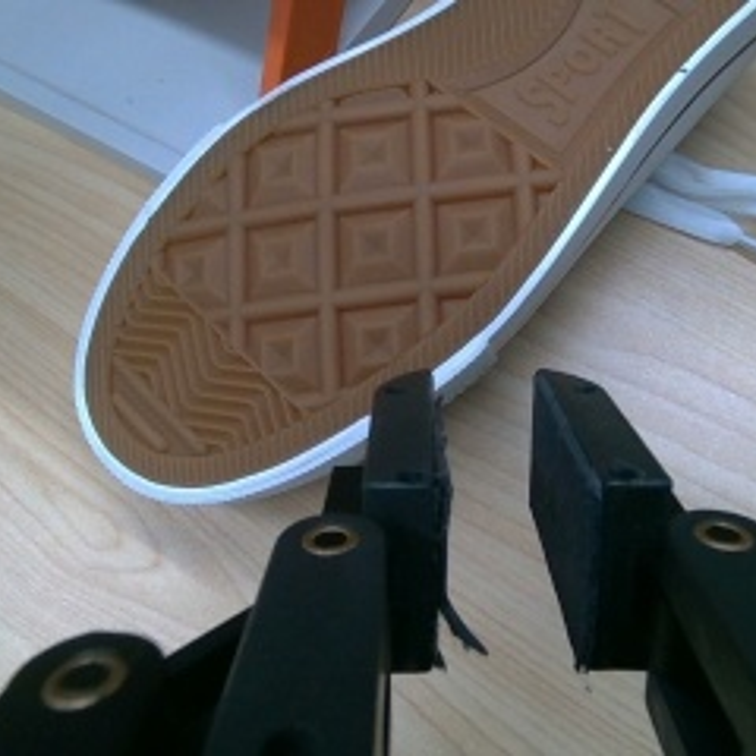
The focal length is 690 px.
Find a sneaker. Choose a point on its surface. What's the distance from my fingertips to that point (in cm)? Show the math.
Where the fingertips would meet: pixel (481, 417), depth: about 11.2 cm
Sneaker: pixel (351, 244), depth: about 16.5 cm
Forward = object depth - fingertip depth = 16.5 - 11.2 = 5.3 cm
Right of the fingertips: about -2.7 cm
Down from the fingertips: about -3.9 cm
Straight-line distance = sqrt(forward^2 + right^2 + down^2) = sqrt(5.3^2 + (-2.7)^2 + (-3.9)^2) = 7.1 cm
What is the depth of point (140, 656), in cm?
5.9
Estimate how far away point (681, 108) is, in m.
0.17
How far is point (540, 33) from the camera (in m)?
0.17
